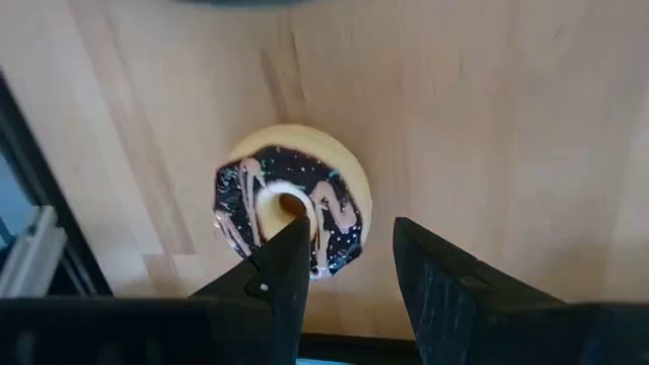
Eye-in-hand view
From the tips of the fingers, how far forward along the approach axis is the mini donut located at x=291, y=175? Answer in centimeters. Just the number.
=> 3.8
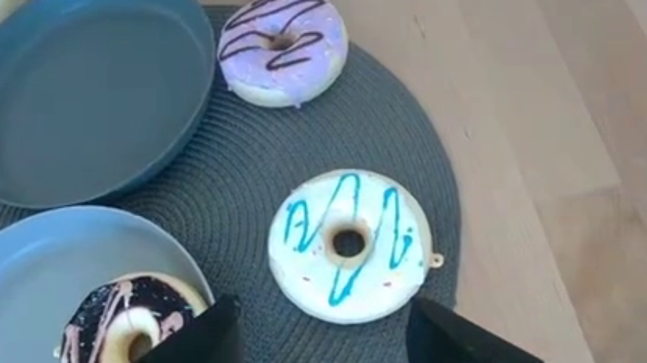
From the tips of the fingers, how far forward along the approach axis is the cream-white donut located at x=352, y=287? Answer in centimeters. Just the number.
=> 12.9
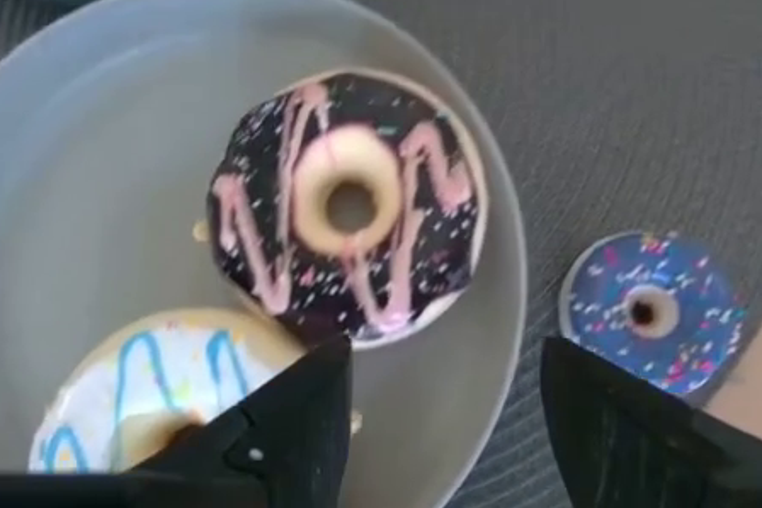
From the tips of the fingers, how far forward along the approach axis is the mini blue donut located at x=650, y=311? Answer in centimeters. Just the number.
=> 5.1
